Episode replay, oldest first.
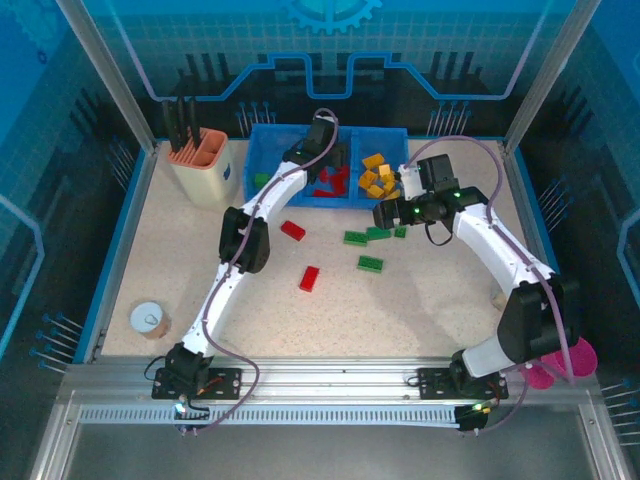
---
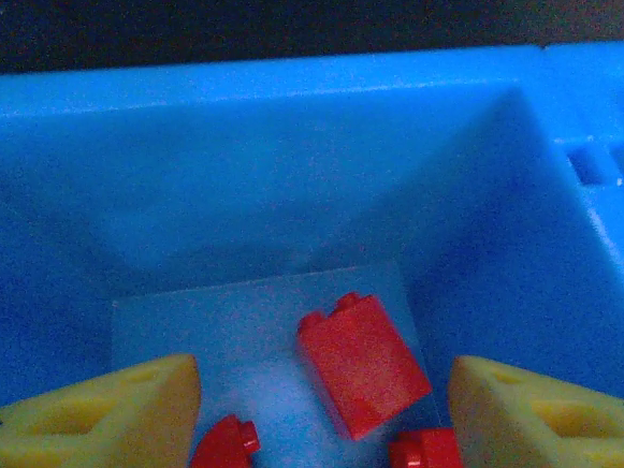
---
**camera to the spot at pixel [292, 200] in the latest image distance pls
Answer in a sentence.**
The camera is 0.126 meters from the spot at pixel [292, 200] in the latest image.

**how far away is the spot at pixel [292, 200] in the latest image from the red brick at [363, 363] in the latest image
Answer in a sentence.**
My estimate is 0.062 meters.

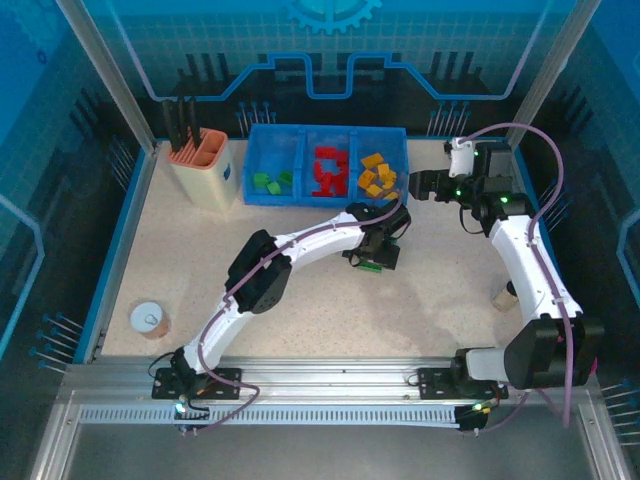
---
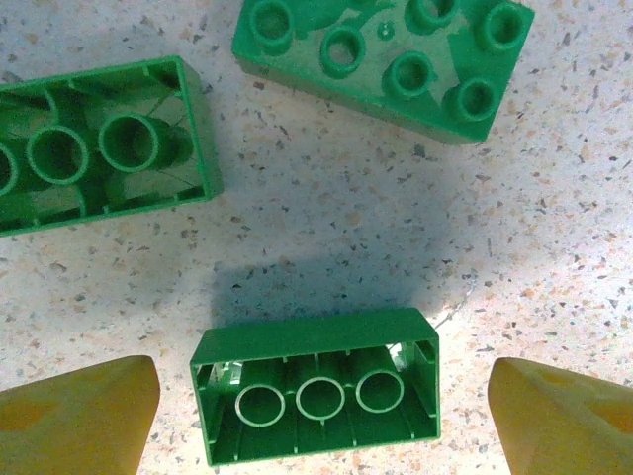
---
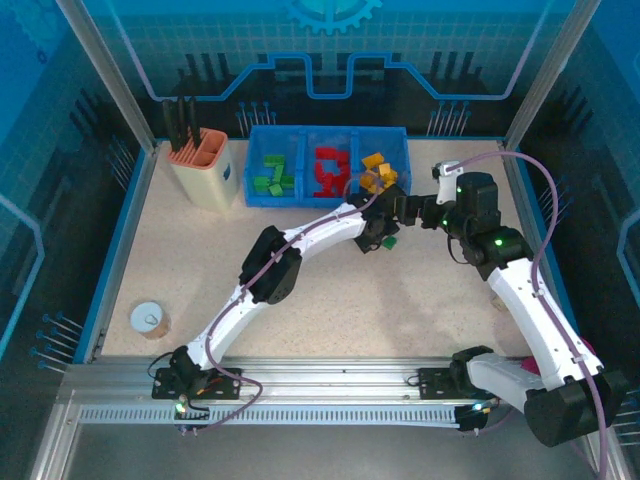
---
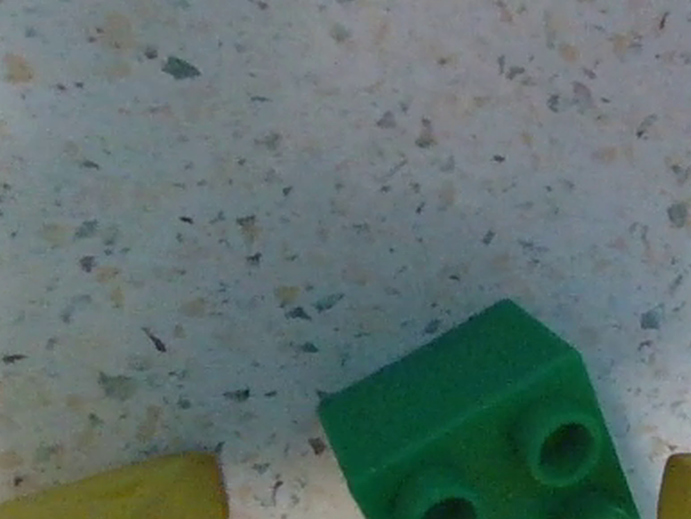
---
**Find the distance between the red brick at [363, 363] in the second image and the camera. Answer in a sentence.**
Its depth is about 0.144 meters.

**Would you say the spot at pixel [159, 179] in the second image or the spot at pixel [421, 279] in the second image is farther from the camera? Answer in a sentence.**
The farther one is the spot at pixel [421, 279] in the second image.

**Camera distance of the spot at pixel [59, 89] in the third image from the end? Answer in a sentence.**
I'd estimate 0.086 meters.

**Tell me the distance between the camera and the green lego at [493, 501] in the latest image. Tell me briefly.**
About 0.085 meters.

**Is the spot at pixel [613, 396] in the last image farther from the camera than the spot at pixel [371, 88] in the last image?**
yes

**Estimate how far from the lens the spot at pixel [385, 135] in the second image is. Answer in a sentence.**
The depth is 0.106 meters.

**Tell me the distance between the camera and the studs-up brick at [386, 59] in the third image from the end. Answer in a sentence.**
The studs-up brick at [386, 59] in the third image from the end sits about 0.088 meters away.

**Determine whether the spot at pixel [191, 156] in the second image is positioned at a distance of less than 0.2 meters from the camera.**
yes

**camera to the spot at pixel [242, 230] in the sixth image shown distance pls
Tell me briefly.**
Maybe 0.087 meters.

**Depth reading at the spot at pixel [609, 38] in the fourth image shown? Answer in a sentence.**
It's 0.107 meters away.

